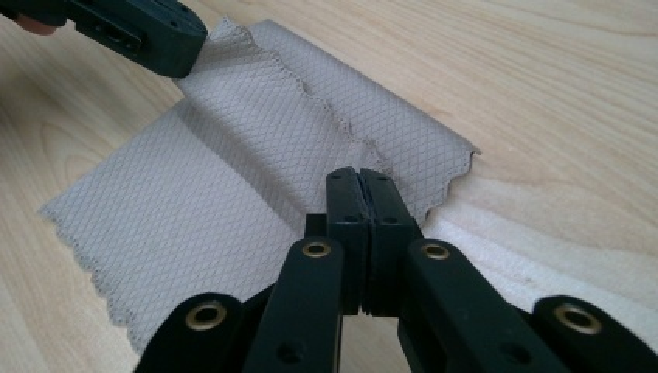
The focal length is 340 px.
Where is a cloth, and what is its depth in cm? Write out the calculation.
Location: (179, 221)
Endpoints: (125, 326), (364, 77)
Size in pixels = √((364 - 125)² + (326 - 77)²) = 345 px
Real size ≈ 13.1 cm
Distance = focal length × real size / size in pixels = 340 × 13.1 / 345 = 12.9 cm
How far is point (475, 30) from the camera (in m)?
0.170
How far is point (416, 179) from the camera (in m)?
0.107
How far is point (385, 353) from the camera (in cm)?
10.8
